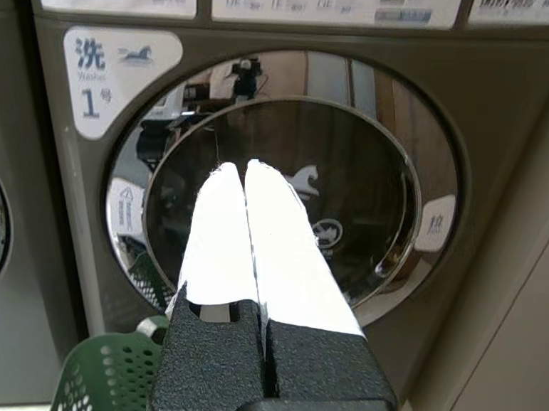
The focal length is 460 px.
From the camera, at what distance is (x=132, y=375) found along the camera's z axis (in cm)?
87.6

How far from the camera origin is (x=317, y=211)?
719mm

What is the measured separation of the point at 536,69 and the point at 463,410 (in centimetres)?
71.0

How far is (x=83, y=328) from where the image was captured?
916 mm

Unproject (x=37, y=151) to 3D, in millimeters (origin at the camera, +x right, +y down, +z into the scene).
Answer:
(-359, -82, 661)

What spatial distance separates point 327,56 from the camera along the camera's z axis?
57.1 cm

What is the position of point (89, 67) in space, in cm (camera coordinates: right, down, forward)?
(-23.0, -17.3, 55.0)

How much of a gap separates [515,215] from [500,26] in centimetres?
33.8

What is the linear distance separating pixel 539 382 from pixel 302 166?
0.678 metres

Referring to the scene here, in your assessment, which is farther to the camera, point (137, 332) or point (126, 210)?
point (137, 332)

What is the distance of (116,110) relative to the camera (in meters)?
0.584

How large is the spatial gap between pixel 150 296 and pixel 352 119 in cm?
43.6

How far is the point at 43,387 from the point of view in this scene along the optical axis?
0.956 meters

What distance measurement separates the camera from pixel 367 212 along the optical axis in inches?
29.06

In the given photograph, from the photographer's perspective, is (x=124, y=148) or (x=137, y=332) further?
(x=137, y=332)

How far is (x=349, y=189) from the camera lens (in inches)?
27.90

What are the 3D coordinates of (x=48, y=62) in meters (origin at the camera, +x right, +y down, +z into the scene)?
(-0.288, -0.184, 0.556)

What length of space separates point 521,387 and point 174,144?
0.829 meters

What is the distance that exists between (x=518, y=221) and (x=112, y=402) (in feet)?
2.627

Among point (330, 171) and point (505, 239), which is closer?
point (330, 171)

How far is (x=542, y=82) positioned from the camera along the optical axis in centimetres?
63.1
